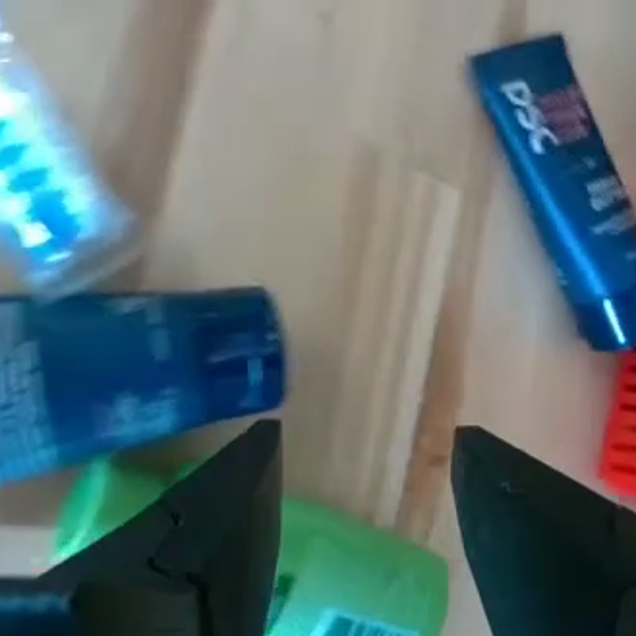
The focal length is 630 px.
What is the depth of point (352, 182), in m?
0.17
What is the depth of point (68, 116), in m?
0.14
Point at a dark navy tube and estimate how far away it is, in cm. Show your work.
Pixel: (586, 221)
Opposite edges: (530, 212), (617, 175)
Size in the image = √((617 - 530)² + (212 - 175)²) = 95 px
Real size ≈ 3.1 cm
Depth = focal length × real size / size in the image = 630 × 3.1 / 95 = 20.6 cm
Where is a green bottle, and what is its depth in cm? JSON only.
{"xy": [358, 600], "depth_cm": 15.1}
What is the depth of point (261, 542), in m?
0.09
